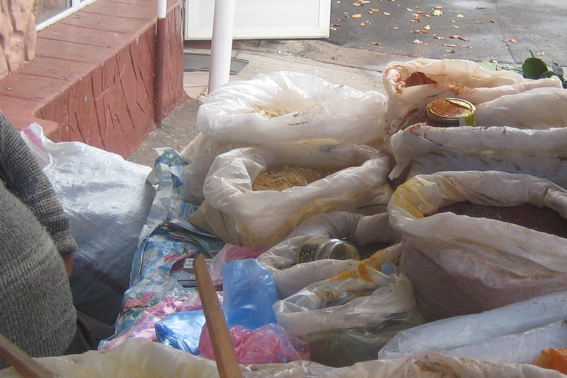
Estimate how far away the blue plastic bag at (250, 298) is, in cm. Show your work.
Edges: (251, 258), (251, 330)
Real size ≈ 17.0 cm
Size in pixels = 330 - 258 = 72 px
Focal length ≈ 1050 px
Depth = focal length · real size / size in pixels = 1050 · 17.0 / 72 = 247.9 cm
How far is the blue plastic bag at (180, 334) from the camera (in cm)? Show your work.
Edges: (155, 325), (204, 324)
Real size ≈ 11.3 cm
Size in pixels = √((204 - 155)² + (325 - 324)²) = 49 px
Depth = focal length · real size / size in pixels = 1050 · 11.3 / 49 = 242.1 cm
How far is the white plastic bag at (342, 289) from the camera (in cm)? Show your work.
Edges: (275, 314), (408, 279)
Real size ≈ 31.1 cm
Size in pixels = √((408 - 275)² + (314 - 279)²) = 138 px
Depth = focal length · real size / size in pixels = 1050 · 31.1 / 138 = 236.6 cm
